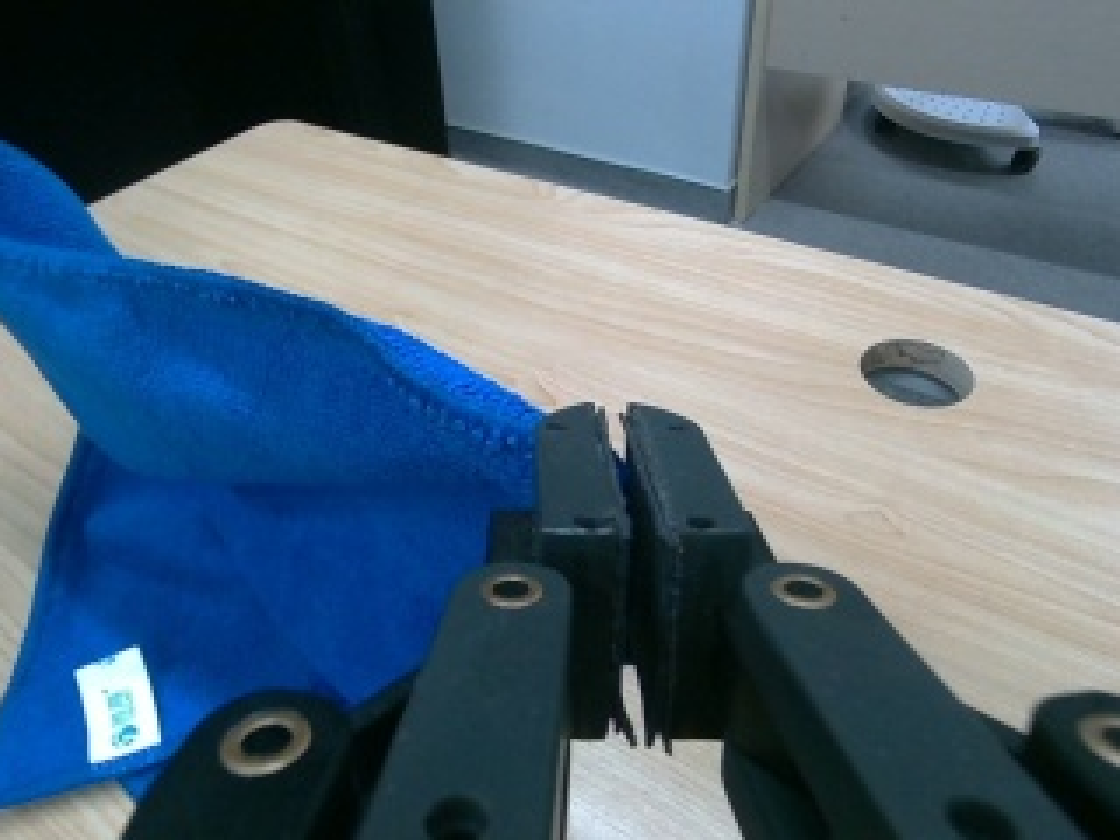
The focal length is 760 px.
Judging by the image, how wide do you think the white label is, in cm? Answer: About 2.2 centimetres
The blue cloth seen at (x=222, y=586) from the white label seen at (x=120, y=708), distance, in cm? Answer: About 5.0 centimetres
Guess how far the blue cloth is from the lens. (in cm) Answer: About 27.7 centimetres
